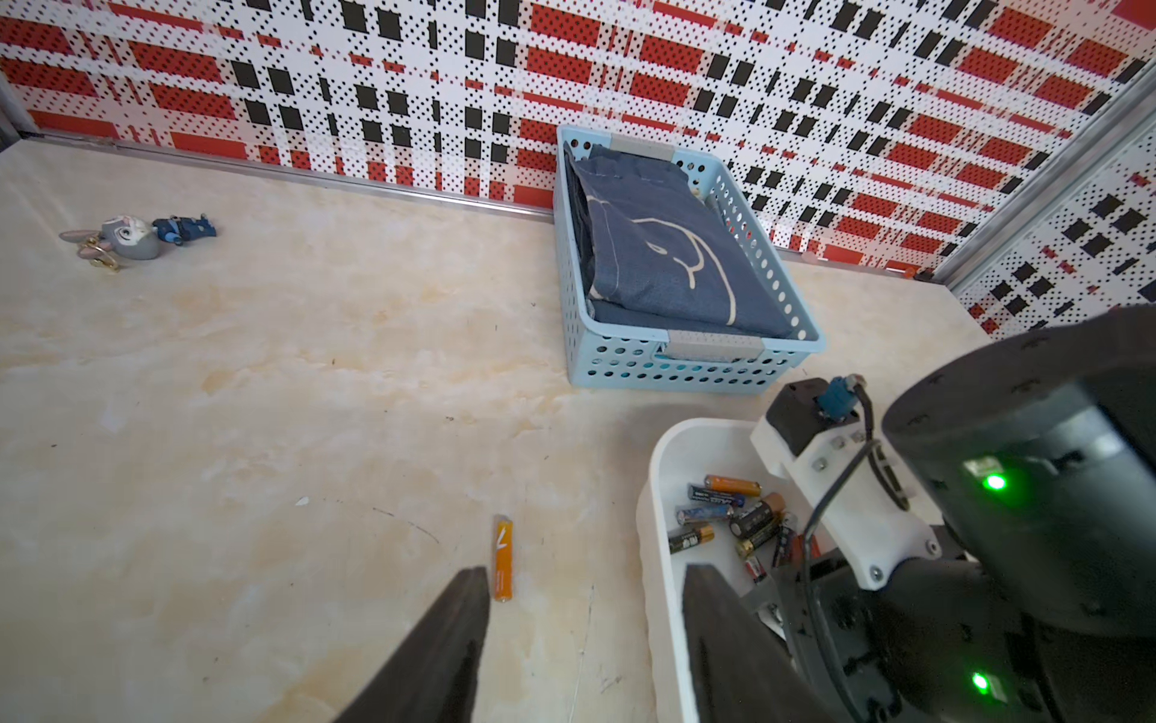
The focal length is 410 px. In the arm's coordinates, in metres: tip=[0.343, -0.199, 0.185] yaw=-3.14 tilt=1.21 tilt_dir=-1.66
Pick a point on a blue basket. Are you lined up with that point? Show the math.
Blue basket: pixel (616, 355)
Spot straight below the gripper: (508, 676)
Error right in the picture ≈ 0.055 m
Error up in the picture ≈ 0.186 m
Picture right, in the arm's axes = (cos(yaw), sin(yaw)) = (cos(-3.14), sin(-3.14)) = (-1.000, -0.002)
Picture up, in the arm's axes = (-sin(yaw), cos(yaw)) = (0.002, -1.000)
Move = error right × picture right + error up × picture up = 0.055 × (-1.000, -0.002) + 0.186 × (0.002, -1.000) = (-0.055, -0.186) m
Goal = tip + move = (0.343, -0.199) + (-0.055, -0.186) = (0.288, -0.385) m
Length of the move = √((-0.055)² + (-0.186)²) = 0.194 m
Lined up (within 0.02 m)? 0.194 ≥ 0.02, so no
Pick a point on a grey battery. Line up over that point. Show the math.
Grey battery: pixel (704, 495)
Spot straight below the gripper: (508, 676)
Error right in the picture ≈ 0.135 m
Error up in the picture ≈ 0.106 m
Picture right, in the arm's axes = (cos(yaw), sin(yaw)) = (cos(-3.14), sin(-3.14)) = (-1.000, -0.002)
Picture up, in the arm's axes = (-sin(yaw), cos(yaw)) = (0.002, -1.000)
Move = error right × picture right + error up × picture up = 0.135 × (-1.000, -0.002) + 0.106 × (0.002, -1.000) = (-0.135, -0.106) m
Goal = tip + move = (0.343, -0.199) + (-0.135, -0.106) = (0.208, -0.305) m
Length of the move = √((-0.135)² + (-0.106)²) = 0.172 m
Already lined up (within 0.02 m)? 0.172 ≥ 0.02, so no
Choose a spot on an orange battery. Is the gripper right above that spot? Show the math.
Orange battery: pixel (503, 533)
Spot straight below the gripper: (508, 676)
Error right in the picture ≈ -0.012 m
Error up in the picture ≈ 0.068 m
Picture right, in the arm's axes = (cos(yaw), sin(yaw)) = (cos(-3.14), sin(-3.14)) = (-1.000, -0.002)
Picture up, in the arm's axes = (-sin(yaw), cos(yaw)) = (0.002, -1.000)
Move = error right × picture right + error up × picture up = -0.012 × (-1.000, -0.002) + 0.068 × (0.002, -1.000) = (0.012, -0.068) m
Goal = tip + move = (0.343, -0.199) + (0.012, -0.068) = (0.355, -0.267) m
Length of the move = √(0.012² + (-0.068)²) = 0.069 m
Lined up (within 0.02 m)? 0.069 ≥ 0.02, so no
